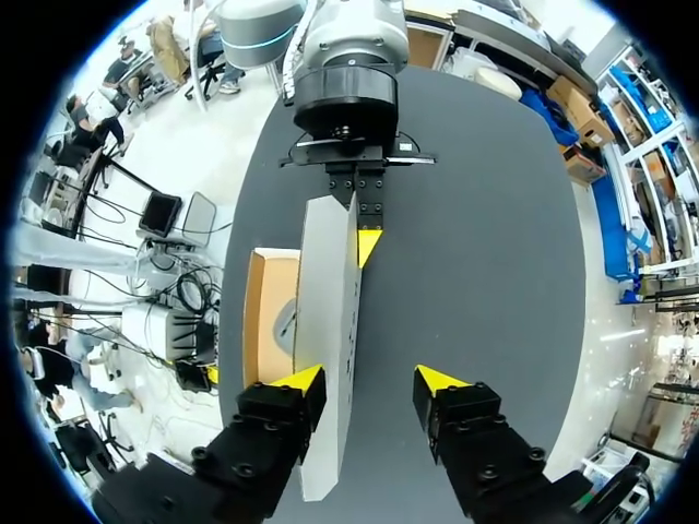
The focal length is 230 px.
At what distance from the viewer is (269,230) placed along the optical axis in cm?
31.4

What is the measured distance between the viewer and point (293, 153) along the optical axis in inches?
6.39

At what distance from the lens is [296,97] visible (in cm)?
10.7

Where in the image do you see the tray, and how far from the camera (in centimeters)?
[263,317], 29.8 centimeters

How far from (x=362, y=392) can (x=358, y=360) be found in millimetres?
48

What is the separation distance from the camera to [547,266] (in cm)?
33.4

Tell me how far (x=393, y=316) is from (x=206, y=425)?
58.86 inches

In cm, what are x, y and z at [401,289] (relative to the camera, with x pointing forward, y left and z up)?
(31.4, -4.8, -1.4)

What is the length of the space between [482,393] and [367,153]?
17.3cm

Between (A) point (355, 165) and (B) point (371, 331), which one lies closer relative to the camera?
(A) point (355, 165)

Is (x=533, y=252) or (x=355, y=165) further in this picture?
(x=533, y=252)

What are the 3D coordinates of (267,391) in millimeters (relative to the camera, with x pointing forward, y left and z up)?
(81, 41, -46)

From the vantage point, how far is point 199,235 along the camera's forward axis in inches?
33.98

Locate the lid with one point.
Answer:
(329,329)

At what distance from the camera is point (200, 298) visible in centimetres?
90.5

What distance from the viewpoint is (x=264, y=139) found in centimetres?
33.0

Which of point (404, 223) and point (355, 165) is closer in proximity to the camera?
point (355, 165)

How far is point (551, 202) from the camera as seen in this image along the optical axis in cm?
35.0

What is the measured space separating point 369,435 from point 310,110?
382 mm
